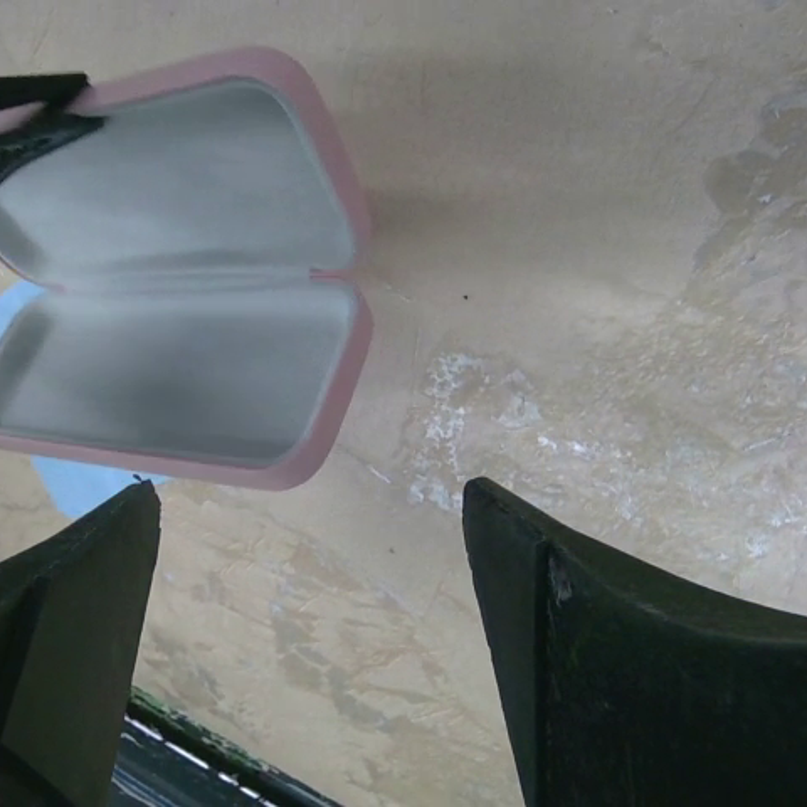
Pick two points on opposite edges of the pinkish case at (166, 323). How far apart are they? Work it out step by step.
Physical size ~ 11.5 cm
Edges: (160, 473), (178, 63)
Size in the image = sqrt((178 - 160)**2 + (473 - 63)**2) = 410 px
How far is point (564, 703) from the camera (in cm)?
9.2
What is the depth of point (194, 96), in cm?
17.0
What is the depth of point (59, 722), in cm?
9.6
